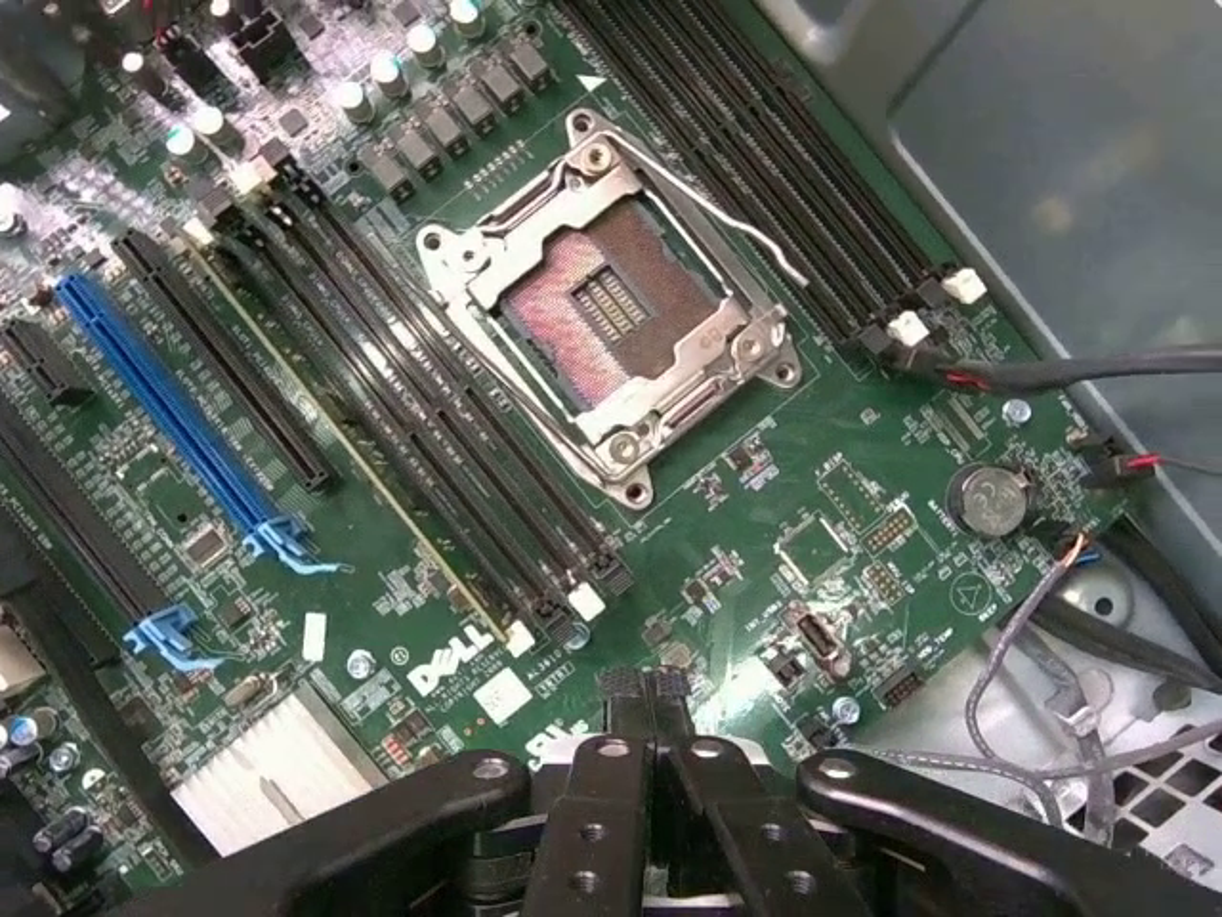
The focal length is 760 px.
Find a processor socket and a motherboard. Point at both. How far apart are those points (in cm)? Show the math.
Processor socket: pixel (600, 291), depth ≈ 21.9 cm
Motherboard: pixel (443, 386), depth ≈ 21.8 cm
Offset across the image ≈ 5.3 cm
Depth offset = 21.9 - 21.8 = 0.1 cm
Straight-line distance = √(offset across the image² + depth offset²) = √(5.3² + 0.1²) = 5.3 cm
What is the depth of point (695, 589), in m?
0.218
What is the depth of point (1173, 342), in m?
0.183
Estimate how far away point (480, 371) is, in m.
0.218
